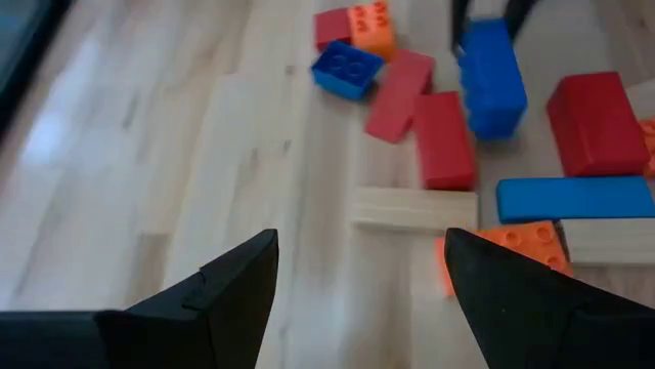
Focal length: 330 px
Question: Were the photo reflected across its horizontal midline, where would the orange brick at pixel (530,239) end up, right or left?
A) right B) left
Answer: A) right

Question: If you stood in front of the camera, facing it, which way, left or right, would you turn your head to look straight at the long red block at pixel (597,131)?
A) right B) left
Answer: B) left

